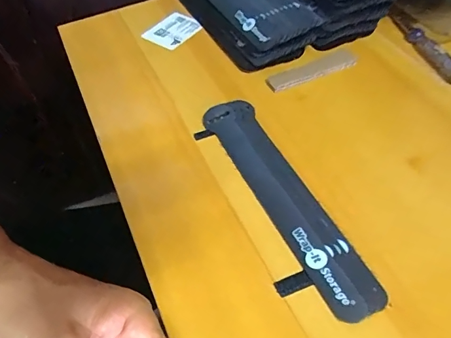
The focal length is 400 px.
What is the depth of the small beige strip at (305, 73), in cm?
38.1
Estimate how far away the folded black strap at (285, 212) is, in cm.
29.4
